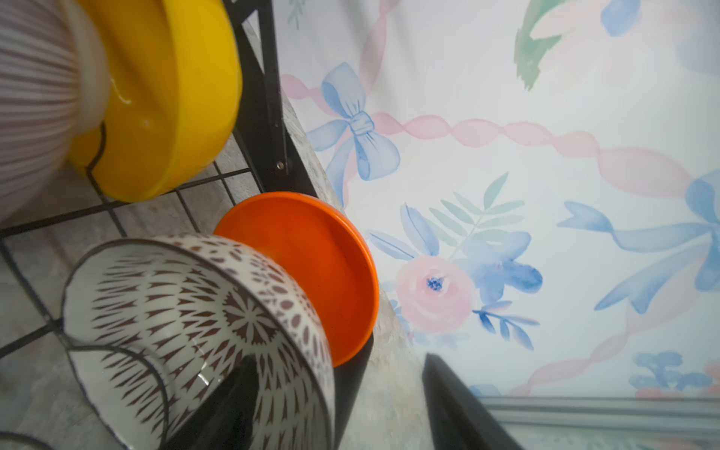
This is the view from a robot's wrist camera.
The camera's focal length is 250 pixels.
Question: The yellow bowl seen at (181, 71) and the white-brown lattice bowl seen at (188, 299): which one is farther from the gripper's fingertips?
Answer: yellow bowl

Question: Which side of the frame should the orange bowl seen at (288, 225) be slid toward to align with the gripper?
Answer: right

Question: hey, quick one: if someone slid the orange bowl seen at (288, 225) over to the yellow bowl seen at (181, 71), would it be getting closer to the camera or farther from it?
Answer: closer

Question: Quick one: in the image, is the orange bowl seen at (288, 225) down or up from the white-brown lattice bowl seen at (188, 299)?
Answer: up

